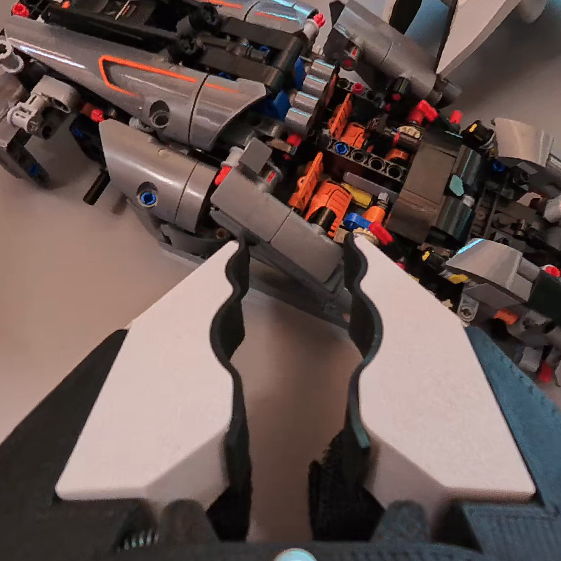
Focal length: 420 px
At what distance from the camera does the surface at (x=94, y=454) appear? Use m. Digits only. 0.068
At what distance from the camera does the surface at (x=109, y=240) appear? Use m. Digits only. 0.194
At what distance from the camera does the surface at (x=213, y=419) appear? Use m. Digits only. 0.073
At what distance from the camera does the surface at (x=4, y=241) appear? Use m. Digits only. 0.191
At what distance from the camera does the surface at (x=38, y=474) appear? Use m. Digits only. 0.066
